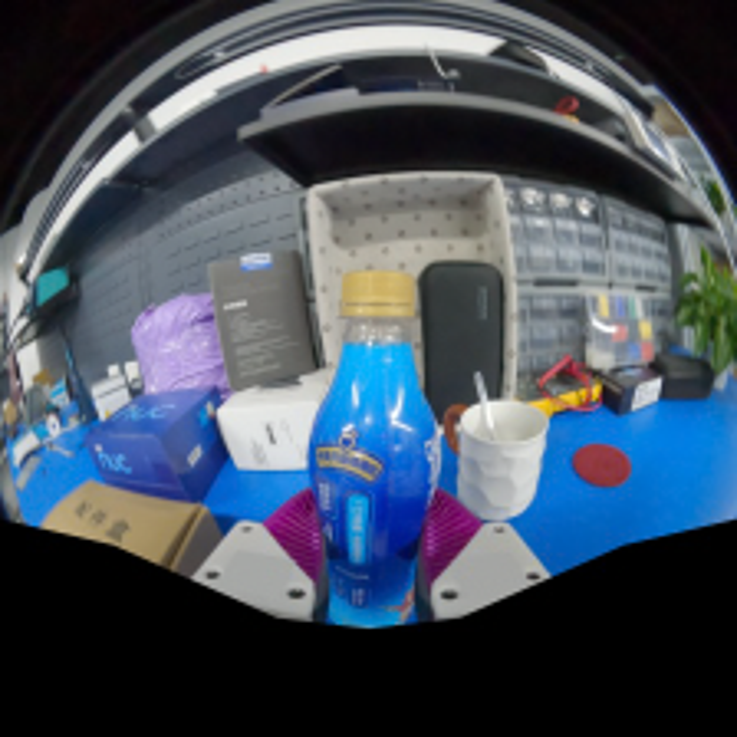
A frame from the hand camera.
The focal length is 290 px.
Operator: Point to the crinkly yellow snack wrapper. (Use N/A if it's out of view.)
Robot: N/A
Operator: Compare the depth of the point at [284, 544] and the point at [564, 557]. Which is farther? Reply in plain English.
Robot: The farther one is the point at [564, 557].
